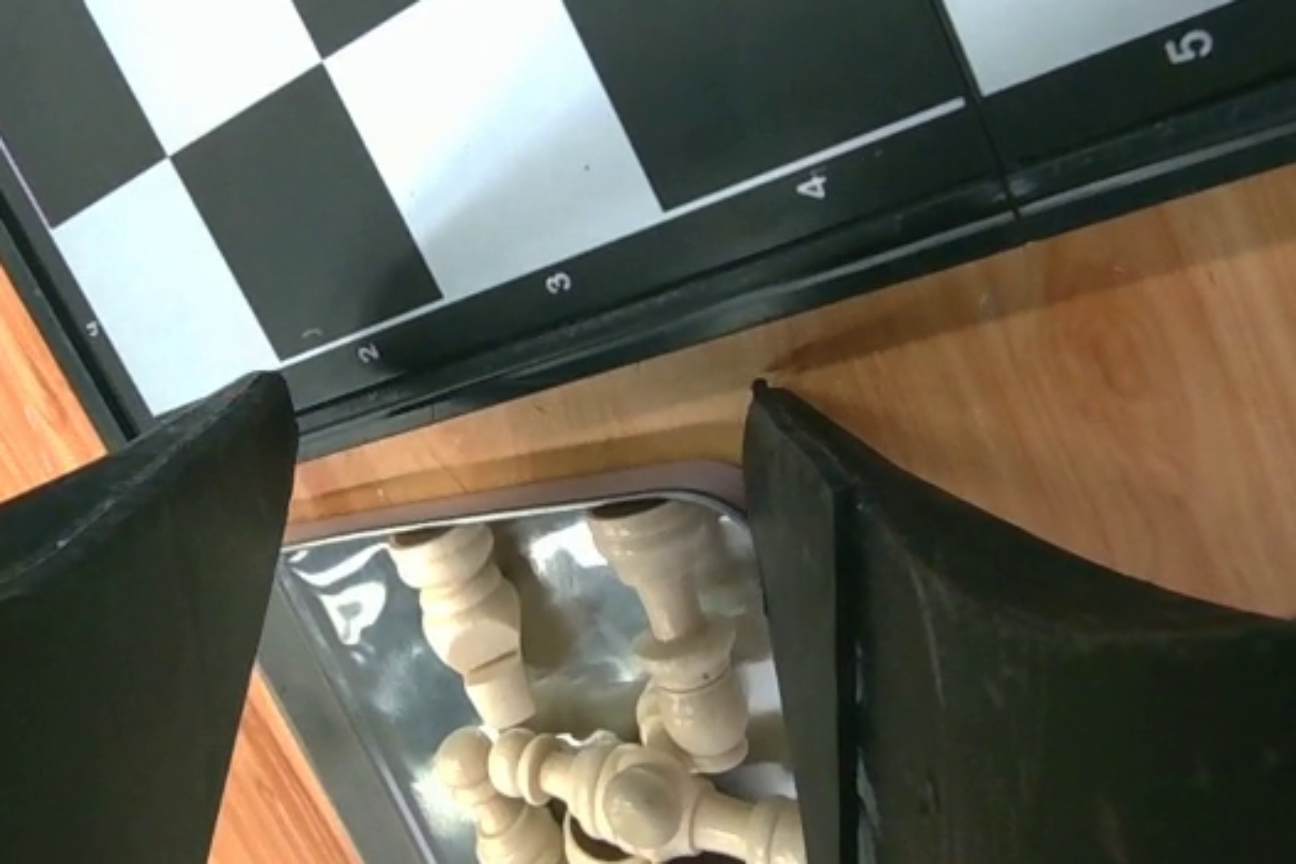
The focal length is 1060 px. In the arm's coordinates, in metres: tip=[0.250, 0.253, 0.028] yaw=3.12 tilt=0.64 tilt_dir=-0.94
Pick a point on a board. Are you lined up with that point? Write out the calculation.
Board: at (477, 16)
Where the gripper would land if lowered vertically: (561, 358)
Error right in the picture ≈ -0.012 m
Error up in the picture ≈ 0.051 m
Picture right, in the arm's axes = (cos(yaw), sin(yaw)) = (cos(3.12), sin(3.12)) = (-1.000, 0.022)
Picture up, in the arm's axes = (-sin(yaw), cos(yaw)) = (-0.022, -1.000)
Move = error right × picture right + error up × picture up = -0.012 × (-1.000, 0.022) + 0.051 × (-0.022, -1.000) = (0.011, -0.051) m
Target = tip + move = (0.250, 0.253) + (0.011, -0.051) = (0.261, 0.202) m
Distance to move = √(0.011² + (-0.051)²) = 0.052 m
Lined up (within 0.02 m)? 0.052 ≥ 0.02, so no
